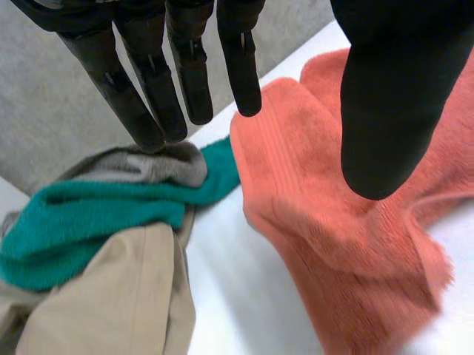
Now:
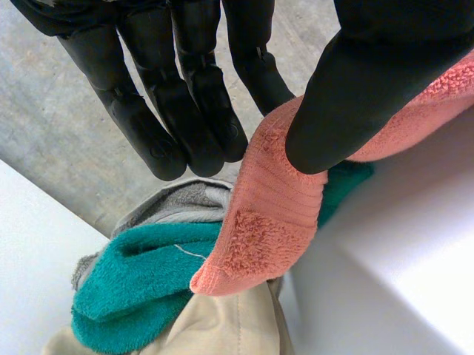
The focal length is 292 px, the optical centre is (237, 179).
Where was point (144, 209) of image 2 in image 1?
[73, 172]
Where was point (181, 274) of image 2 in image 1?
[98, 221]
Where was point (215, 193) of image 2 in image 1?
[135, 160]
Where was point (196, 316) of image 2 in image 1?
[109, 253]
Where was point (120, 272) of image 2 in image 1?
[43, 217]
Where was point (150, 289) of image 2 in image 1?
[70, 232]
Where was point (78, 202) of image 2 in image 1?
[8, 168]
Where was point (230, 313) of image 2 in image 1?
[136, 251]
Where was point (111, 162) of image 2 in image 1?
[46, 131]
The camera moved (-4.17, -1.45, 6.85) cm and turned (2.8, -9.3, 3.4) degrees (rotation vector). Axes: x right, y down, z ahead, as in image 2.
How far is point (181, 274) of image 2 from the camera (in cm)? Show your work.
Match in image 1: (98, 221)
Lens distortion: small
Corrected for the turn = (98, 221) rotated by (-2.8, 9.3, -3.4) degrees = (154, 239)
Parallax in y = 239 - 274 = -35 px
Pixels from centre = 239 - 179 = 60 px
Depth = (focal length * move down - pixels from centre * move ahead) / parallax = (292 * (-1.45) - 60 * 6.85) / (-35) = (-423.4 - 411) / (-35) = -834.4 / (-35) = 23.8 cm
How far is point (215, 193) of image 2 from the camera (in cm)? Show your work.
Match in image 1: (135, 160)
Lens distortion: small
Corrected for the turn = (135, 160) rotated by (-2.8, 9.3, -3.4) degrees = (185, 179)
Parallax in x = 185 - 215 = -30 px
Pixels from centre = 185 - 237 = -52 px
Depth = (focal length * move right - pixels from centre * move ahead) / parallax = (292 * (-4.17) - (-52) * 6.85) / (-30) = (-1217.64 - (-356.2)) / (-30) = -861.44 / (-30) = 28.7 cm
